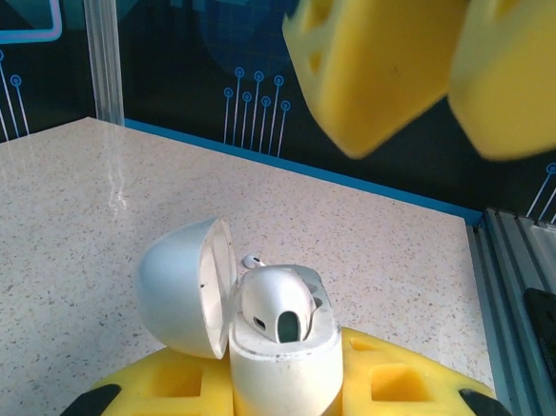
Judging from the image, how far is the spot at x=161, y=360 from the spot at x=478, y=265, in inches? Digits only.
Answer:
19.8
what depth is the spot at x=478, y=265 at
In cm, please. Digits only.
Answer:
48.1
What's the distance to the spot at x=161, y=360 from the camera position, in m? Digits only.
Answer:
0.069
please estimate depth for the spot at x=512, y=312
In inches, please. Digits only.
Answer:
15.7
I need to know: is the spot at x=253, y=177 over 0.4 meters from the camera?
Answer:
Yes.
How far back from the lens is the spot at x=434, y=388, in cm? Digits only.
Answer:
6.0
